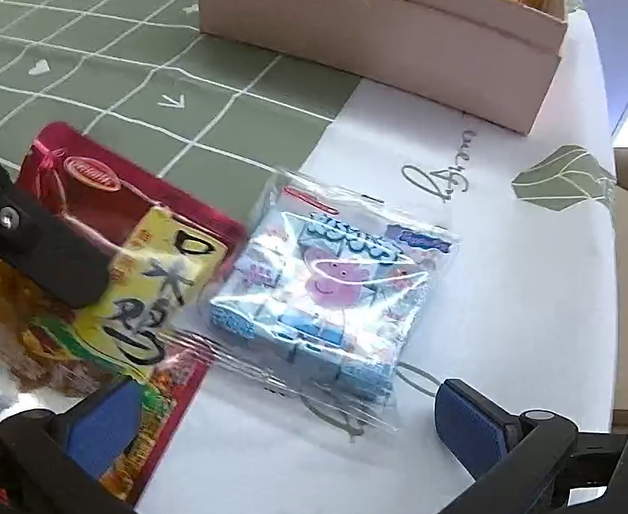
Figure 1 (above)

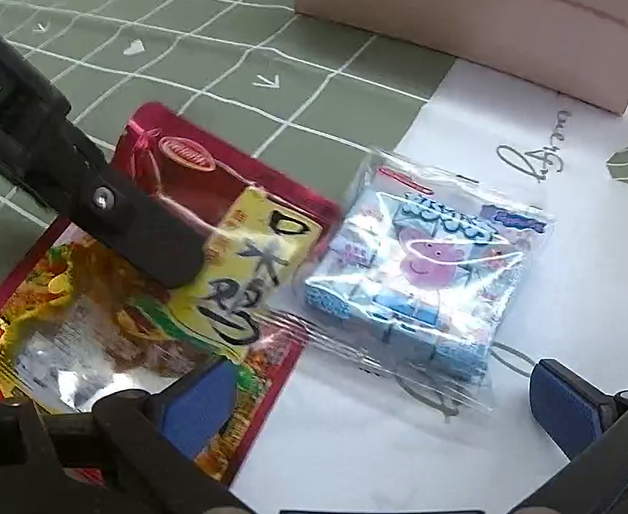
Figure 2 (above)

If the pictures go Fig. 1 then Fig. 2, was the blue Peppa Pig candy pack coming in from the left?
Yes.

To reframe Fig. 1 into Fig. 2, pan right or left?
Left.

